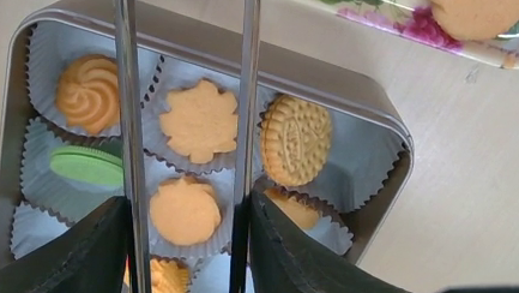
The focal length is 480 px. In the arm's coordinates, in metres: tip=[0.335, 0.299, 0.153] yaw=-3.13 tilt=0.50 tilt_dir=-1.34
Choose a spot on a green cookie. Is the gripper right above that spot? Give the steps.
Green cookie: at (89, 167)
Where the gripper would land: (218, 102)
Offset right in the image ≈ -0.069 m
Offset up in the image ≈ -0.034 m
Image right, in the arm's axes = (cos(yaw), sin(yaw)) = (cos(-3.13), sin(-3.13)) = (-1.000, -0.012)
Image up, in the arm's axes = (-sin(yaw), cos(yaw)) = (0.012, -1.000)
Move = offset right · image right + offset up · image up = -0.069 · (-1.000, -0.012) + (-0.034) · (0.012, -1.000) = (0.069, 0.035) m
Target = tip + move = (0.335, 0.299) + (0.069, 0.035) = (0.404, 0.334) m
Distance to move = √(0.069² + 0.035²) = 0.077 m
Lined up (within 0.02 m)? 0.077 ≥ 0.02, so no
